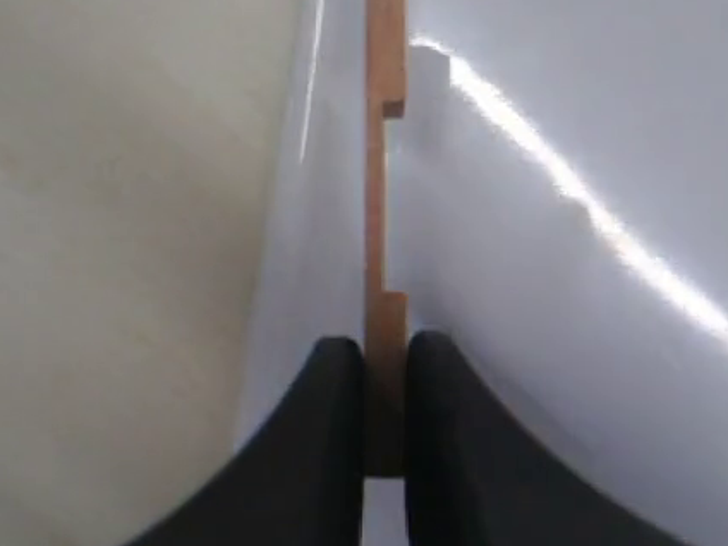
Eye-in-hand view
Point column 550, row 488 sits 0.08 meters from the camera.
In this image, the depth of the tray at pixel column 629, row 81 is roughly 0.16 meters.
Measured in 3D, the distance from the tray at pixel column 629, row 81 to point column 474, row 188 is 0.04 meters.
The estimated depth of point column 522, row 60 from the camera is 0.16 meters.
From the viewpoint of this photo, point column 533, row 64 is 0.16 meters away.
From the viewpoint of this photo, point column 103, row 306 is 0.18 meters away.
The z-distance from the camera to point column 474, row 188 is 0.17 meters.
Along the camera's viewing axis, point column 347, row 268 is 0.17 meters out.
